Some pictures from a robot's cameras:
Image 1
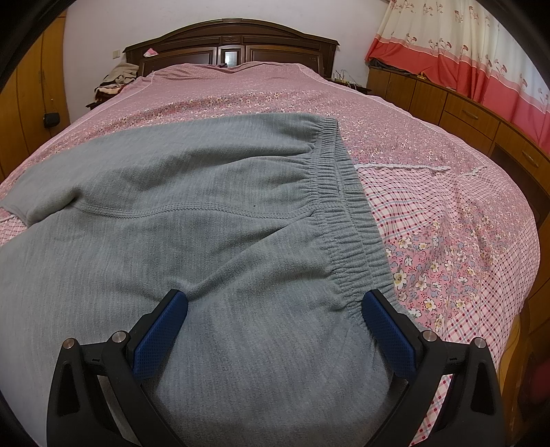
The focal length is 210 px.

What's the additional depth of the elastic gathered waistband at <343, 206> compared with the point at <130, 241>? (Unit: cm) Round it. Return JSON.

{"value_cm": 4}

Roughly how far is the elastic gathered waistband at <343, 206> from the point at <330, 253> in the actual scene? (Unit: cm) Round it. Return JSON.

{"value_cm": 4}

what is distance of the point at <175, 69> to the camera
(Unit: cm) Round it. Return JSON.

{"value_cm": 132}

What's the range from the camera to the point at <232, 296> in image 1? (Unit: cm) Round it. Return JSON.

{"value_cm": 10}

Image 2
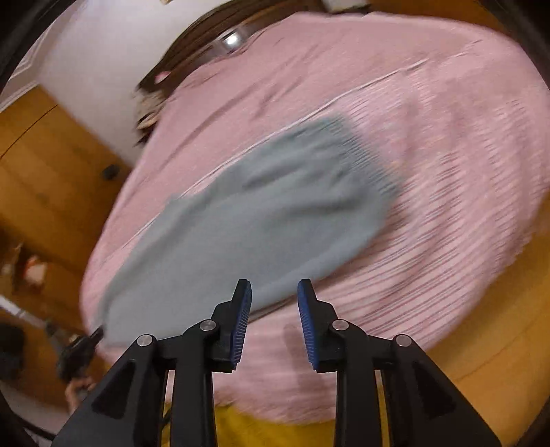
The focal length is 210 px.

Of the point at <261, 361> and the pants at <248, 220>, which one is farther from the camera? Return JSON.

{"value": "pants at <248, 220>"}

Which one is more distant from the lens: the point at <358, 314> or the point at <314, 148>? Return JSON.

{"value": "point at <314, 148>"}

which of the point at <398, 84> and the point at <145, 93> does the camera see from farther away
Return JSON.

{"value": "point at <145, 93>"}

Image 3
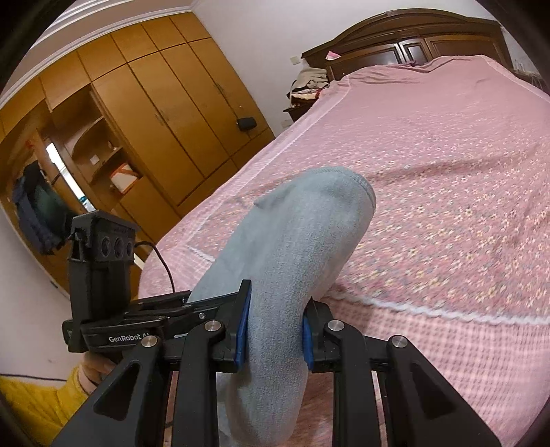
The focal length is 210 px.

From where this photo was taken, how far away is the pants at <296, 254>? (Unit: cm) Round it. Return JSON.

{"value_cm": 10}

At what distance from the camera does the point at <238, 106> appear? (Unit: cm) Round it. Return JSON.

{"value_cm": 227}

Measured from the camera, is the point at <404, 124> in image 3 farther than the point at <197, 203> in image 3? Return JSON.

{"value": false}

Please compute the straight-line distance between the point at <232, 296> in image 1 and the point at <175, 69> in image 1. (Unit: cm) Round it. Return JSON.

{"value_cm": 209}

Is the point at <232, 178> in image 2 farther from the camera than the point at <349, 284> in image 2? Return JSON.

{"value": true}

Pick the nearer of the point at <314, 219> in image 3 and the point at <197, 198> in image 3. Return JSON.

{"value": "point at <314, 219> in image 3"}

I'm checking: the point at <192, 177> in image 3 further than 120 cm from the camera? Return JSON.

{"value": true}

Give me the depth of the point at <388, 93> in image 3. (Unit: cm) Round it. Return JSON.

{"value_cm": 81}

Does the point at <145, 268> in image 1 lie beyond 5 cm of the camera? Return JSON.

{"value": true}

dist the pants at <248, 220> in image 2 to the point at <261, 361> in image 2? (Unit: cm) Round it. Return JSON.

{"value_cm": 14}

